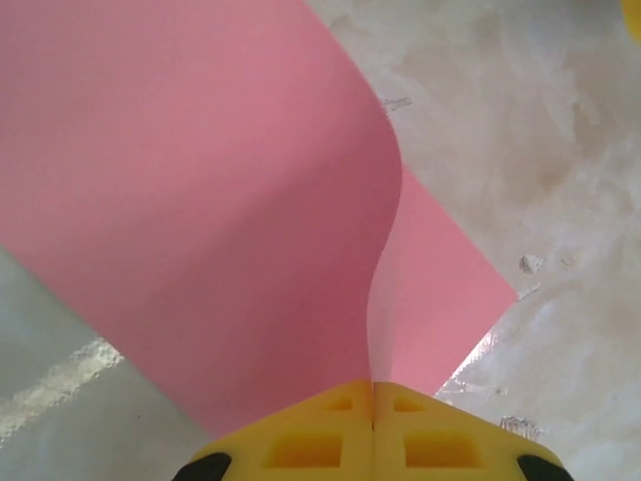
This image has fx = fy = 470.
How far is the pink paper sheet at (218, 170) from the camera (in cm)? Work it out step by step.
True size ≈ 10.4 cm
Edge pixels: (57, 294), (353, 67)
Size in pixels = √((353 − 57)² + (294 − 67)²) = 373 px
Distance = focal length × true size ÷ size in pixels = 470 × 10.4 ÷ 373 = 13.1 cm
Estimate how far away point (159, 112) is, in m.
0.127
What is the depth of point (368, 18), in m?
0.146
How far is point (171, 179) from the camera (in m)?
0.127
